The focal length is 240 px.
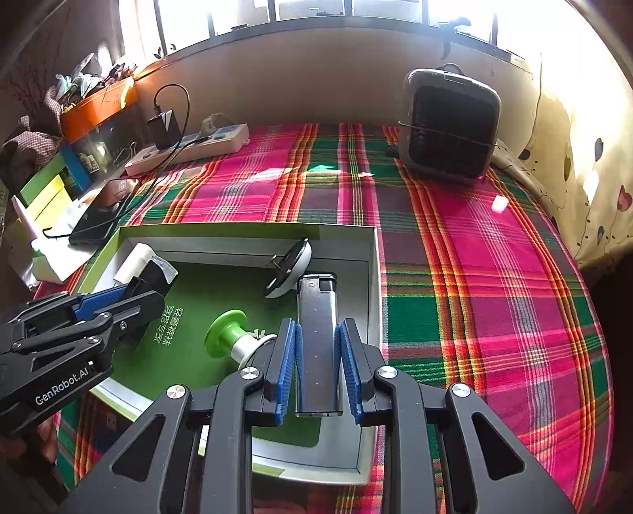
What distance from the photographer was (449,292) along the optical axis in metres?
0.161

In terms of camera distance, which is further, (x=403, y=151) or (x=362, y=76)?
(x=362, y=76)

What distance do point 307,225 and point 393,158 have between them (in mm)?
212

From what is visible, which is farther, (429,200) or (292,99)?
(292,99)

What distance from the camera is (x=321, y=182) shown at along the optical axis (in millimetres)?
258

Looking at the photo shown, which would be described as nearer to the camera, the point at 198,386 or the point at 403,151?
the point at 198,386

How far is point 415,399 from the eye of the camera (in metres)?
0.063

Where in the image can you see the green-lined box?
(372, 277)

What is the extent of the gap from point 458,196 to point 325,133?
0.238 m

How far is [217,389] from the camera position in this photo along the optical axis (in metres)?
0.069

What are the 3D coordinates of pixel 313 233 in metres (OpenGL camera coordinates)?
(-0.001, 0.022, -0.164)

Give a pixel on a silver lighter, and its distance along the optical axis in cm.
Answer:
(317,348), 10.9 cm

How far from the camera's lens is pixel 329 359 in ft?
0.346

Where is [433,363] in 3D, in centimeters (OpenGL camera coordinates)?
(7.4, -6.1, -13.1)

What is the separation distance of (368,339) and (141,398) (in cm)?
16.2

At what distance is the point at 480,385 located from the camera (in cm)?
11.4

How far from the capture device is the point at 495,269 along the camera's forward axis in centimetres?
17.0

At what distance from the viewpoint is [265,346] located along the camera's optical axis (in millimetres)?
97

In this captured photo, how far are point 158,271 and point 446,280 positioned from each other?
8.31 inches
